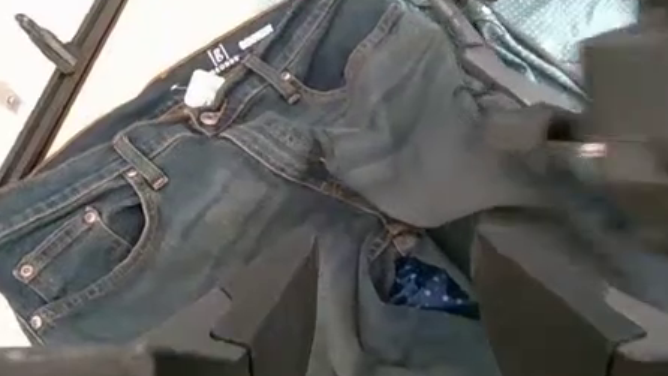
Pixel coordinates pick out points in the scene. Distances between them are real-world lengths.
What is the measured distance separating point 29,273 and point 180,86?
0.648 ft

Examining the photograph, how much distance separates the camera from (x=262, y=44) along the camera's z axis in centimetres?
47.2

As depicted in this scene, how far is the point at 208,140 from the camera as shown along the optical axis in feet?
1.422

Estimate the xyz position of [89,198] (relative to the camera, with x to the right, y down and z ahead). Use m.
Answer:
(-0.197, 0.008, 0.400)

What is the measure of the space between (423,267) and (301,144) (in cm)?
15.0

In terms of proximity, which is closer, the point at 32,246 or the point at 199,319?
the point at 199,319

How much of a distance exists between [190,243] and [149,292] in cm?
4.9

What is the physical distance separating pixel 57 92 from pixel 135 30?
102 mm

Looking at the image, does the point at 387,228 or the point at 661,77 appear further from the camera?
the point at 387,228

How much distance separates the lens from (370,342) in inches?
15.77

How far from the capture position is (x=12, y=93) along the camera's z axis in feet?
1.467

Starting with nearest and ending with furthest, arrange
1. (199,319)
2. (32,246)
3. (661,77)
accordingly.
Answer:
(199,319) → (661,77) → (32,246)

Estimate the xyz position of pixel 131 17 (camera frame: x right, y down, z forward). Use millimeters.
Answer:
(-205, -173, 492)

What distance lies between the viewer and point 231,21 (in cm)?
49.6

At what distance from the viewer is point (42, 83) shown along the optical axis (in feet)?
1.479

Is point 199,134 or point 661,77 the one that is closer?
point 661,77

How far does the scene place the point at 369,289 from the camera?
15.74 inches

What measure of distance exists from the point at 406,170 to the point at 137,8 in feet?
1.055

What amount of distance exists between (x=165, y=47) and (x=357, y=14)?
197 millimetres

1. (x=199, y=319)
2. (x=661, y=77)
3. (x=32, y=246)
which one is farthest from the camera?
(x=32, y=246)

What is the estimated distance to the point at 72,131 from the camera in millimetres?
453

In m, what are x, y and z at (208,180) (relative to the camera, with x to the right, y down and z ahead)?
(-0.105, -0.007, 0.416)

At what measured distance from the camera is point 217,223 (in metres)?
0.406
